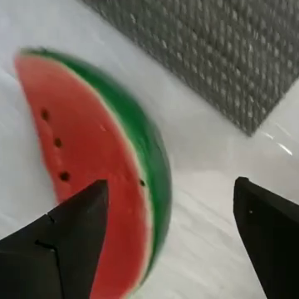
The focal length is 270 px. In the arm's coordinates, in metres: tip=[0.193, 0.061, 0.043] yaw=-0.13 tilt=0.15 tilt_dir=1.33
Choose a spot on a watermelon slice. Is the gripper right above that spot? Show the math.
Watermelon slice: pixel (96, 147)
Spot straight below the gripper: (167, 160)
Error right in the picture ~ -0.036 m
Error up in the picture ~ 0.014 m
Picture right, in the arm's axes = (cos(yaw), sin(yaw)) = (cos(-0.13), sin(-0.13)) = (0.992, -0.130)
Picture up, in the arm's axes = (-sin(yaw), cos(yaw)) = (0.130, 0.992)
Move = error right * picture right + error up * picture up = -0.036 * (0.992, -0.130) + 0.014 * (0.130, 0.992) = (-0.034, 0.019) m
Goal = tip + move = (0.193, 0.061) + (-0.034, 0.019) = (0.159, 0.080) m
Distance to move = sqrt((-0.034)**2 + 0.019**2) = 0.039 m
Lined up (within 0.02 m)? 0.039 >= 0.02, so no
